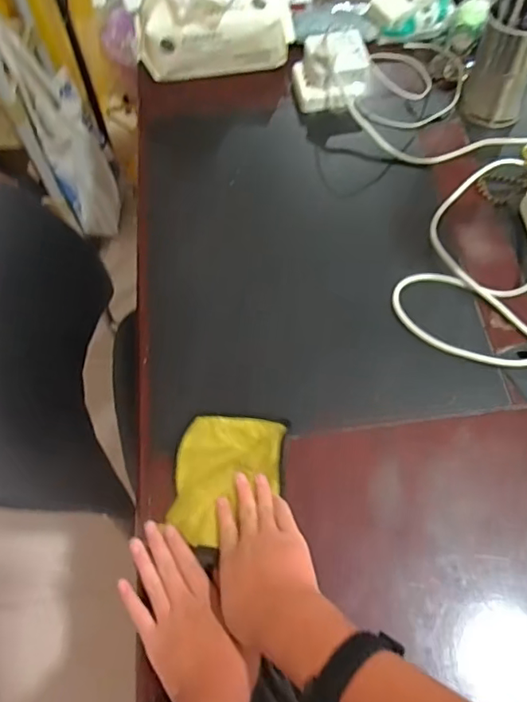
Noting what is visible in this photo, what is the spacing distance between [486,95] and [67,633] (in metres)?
1.339

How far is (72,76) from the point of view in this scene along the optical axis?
139.8cm

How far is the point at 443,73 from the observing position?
0.859m

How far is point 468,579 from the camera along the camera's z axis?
0.528 metres

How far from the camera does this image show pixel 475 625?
0.510m

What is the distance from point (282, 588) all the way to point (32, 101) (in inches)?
48.65

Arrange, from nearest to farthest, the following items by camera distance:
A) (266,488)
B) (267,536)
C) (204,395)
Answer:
(267,536) < (266,488) < (204,395)

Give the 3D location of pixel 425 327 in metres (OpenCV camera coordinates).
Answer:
(0.200, -0.029, 0.654)

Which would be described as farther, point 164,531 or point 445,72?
point 445,72

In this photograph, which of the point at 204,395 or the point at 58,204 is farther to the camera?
the point at 58,204

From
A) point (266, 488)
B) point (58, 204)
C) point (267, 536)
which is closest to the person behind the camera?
point (267, 536)

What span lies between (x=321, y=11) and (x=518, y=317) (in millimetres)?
641

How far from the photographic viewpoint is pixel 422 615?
51.2 cm

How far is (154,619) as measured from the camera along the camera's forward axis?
0.509 m

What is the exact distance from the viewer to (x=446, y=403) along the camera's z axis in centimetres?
60.7

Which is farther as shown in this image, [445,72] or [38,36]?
[38,36]

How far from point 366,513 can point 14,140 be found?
116.7cm

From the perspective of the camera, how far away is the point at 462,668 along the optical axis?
1.617 feet

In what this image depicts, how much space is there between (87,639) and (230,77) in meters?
1.190

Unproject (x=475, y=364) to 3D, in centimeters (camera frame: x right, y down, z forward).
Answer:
(25.4, 1.6, 63.4)

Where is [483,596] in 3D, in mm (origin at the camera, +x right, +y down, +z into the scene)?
(215, 239, 521)

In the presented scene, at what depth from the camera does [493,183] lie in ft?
2.464

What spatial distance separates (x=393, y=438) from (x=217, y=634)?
26.2 cm
